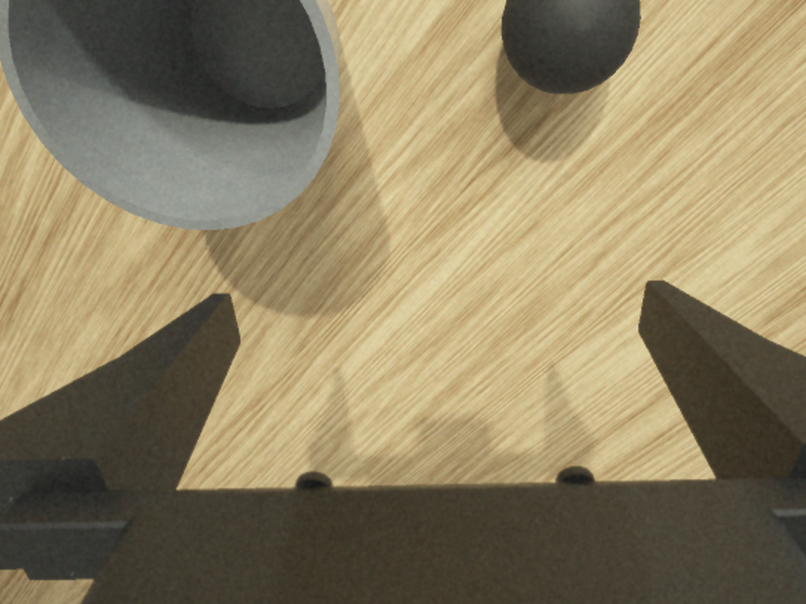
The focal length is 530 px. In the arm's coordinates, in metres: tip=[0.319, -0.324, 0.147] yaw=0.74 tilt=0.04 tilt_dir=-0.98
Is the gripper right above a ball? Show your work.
Ball: pixel (570, 21)
Going straight down, the gripper lands at: (433, 168)
Gap right in the image ~ 0.041 m
Gap up in the image ~ 0.058 m
Image right, in the arm's axes = (cos(yaw), sin(yaw)) = (cos(0.74), sin(0.74)) = (0.738, 0.674)
Image up, in the arm's axes = (-sin(yaw), cos(yaw)) = (-0.674, 0.738)
Move = gap right * image right + gap up * image up = 0.041 * (0.738, 0.674) + 0.058 * (-0.674, 0.738) = (-0.009, 0.070) m
Target = tip + move = (0.319, -0.324) + (-0.009, 0.070) = (0.310, -0.254) m
Distance to move = sqrt((-0.009)**2 + 0.070**2) = 0.071 m
Lined up (within 0.02 m)? 0.071 >= 0.02, so no
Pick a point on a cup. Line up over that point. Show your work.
Cup: pixel (169, 57)
Going straight down, the gripper lands at: (433, 168)
Gap right in the image ~ -0.088 m
Gap up in the image ~ 0.049 m
Image right, in the arm's axes = (cos(yaw), sin(yaw)) = (cos(0.74), sin(0.74)) = (0.738, 0.674)
Image up, in the arm's axes = (-sin(yaw), cos(yaw)) = (-0.674, 0.738)
Move = gap right * image right + gap up * image up = -0.088 * (0.738, 0.674) + 0.049 * (-0.674, 0.738) = (-0.098, -0.023) m
Target = tip + move = (0.319, -0.324) + (-0.098, -0.023) = (0.221, -0.347) m
Distance to move = sqrt((-0.098)**2 + (-0.023)**2) = 0.101 m
Lined up already (within 0.02 m)? 0.101 >= 0.02, so no
